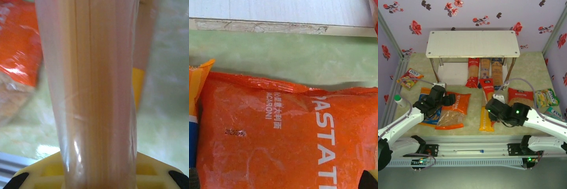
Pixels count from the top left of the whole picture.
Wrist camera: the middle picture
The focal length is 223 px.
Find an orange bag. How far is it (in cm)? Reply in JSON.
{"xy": [283, 148], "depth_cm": 17.1}
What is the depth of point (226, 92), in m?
0.20
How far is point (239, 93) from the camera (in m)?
0.20
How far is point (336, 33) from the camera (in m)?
0.22
